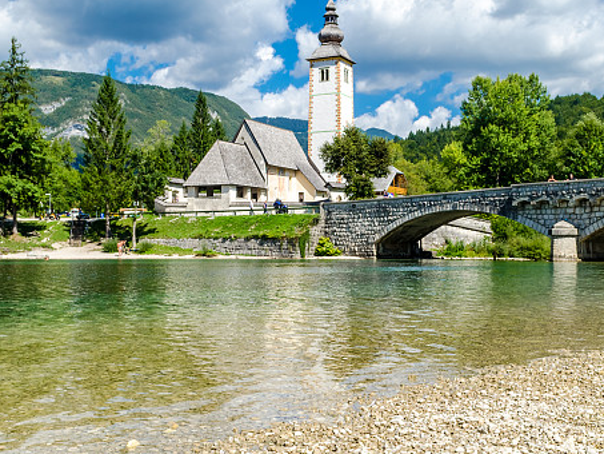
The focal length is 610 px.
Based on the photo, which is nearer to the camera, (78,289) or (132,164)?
(78,289)

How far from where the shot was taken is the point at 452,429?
7.13 m

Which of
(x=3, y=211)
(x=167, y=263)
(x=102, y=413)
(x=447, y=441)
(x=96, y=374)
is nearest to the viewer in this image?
(x=447, y=441)

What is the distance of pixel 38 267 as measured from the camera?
42.3m

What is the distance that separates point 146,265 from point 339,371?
38.4m

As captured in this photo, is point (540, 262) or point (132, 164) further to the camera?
point (132, 164)

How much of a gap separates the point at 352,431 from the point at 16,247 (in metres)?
59.6

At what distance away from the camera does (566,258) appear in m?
47.1

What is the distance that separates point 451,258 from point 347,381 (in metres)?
53.0

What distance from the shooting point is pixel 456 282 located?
103 feet

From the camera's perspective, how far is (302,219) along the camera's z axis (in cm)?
6162

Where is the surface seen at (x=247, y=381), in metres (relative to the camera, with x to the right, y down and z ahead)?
(-0.91, 2.57, 10.06)

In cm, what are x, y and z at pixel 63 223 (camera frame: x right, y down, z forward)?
(-2575, -26, 6668)

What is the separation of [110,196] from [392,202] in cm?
2769

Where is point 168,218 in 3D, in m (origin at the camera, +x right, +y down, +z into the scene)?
(-14.53, -0.85, 67.33)

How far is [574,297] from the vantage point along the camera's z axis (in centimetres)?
2385

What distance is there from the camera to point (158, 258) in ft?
188

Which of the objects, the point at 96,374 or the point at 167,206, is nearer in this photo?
the point at 96,374

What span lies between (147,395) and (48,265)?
1578 inches

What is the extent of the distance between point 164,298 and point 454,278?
1761 centimetres

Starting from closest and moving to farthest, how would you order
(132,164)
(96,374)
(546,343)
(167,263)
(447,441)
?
(447,441) → (96,374) → (546,343) → (167,263) → (132,164)

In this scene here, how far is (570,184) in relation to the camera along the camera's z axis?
45.1 m

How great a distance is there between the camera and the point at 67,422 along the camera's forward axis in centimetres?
770
